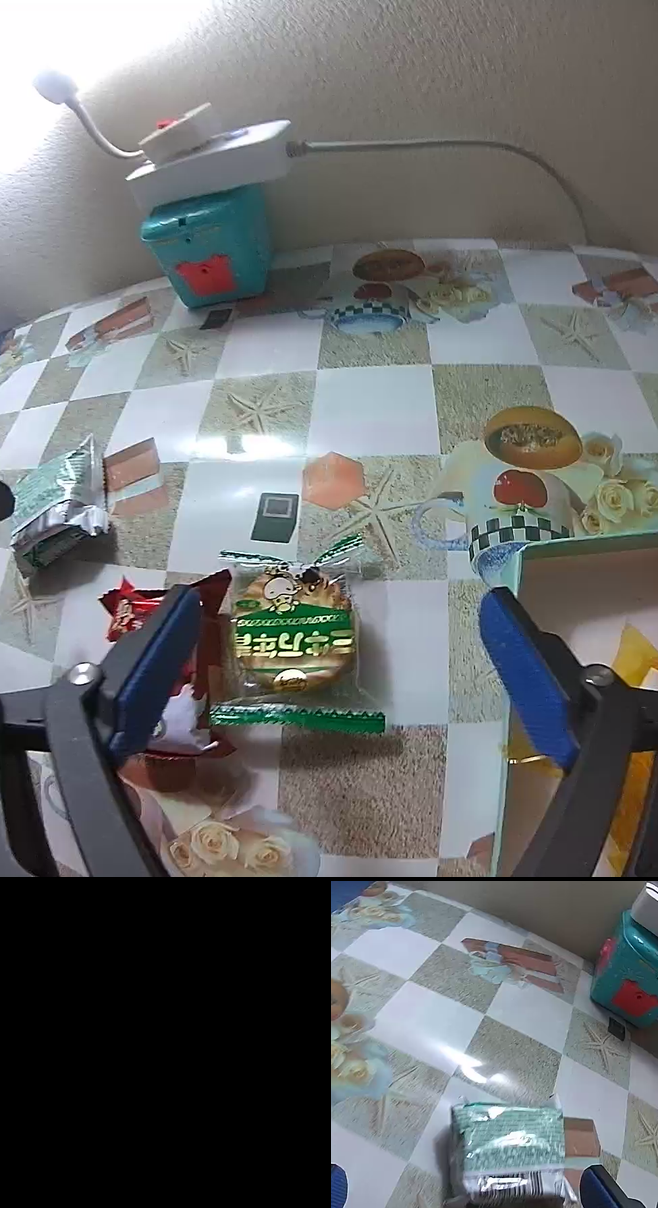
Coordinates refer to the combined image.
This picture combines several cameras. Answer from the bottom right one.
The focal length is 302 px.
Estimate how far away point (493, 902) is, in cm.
27.9
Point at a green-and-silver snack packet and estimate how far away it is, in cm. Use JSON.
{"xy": [507, 1153], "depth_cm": 14.6}
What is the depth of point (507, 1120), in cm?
15.6
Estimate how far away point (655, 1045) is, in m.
0.257
